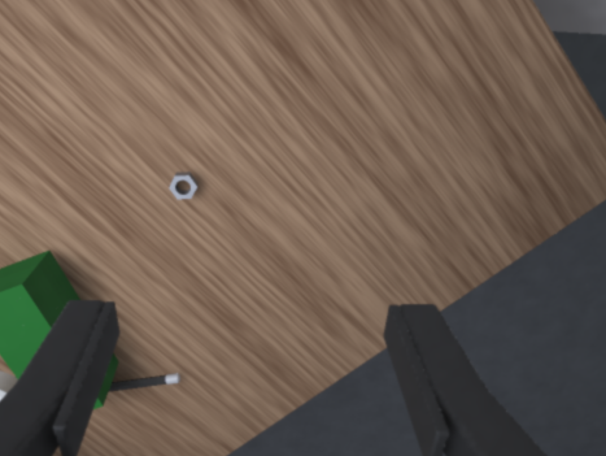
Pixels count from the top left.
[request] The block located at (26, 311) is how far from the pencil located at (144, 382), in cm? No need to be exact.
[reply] About 12 centimeters, straight-line.
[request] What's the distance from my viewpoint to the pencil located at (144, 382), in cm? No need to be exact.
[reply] Close to 37 centimeters.
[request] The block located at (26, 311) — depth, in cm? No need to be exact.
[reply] I'd say 28 centimeters.
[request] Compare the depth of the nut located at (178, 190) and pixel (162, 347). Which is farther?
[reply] The more distant is pixel (162, 347).
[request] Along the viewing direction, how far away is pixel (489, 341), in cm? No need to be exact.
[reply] I'd say 149 centimeters.
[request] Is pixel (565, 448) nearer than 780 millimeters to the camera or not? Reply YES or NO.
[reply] NO.
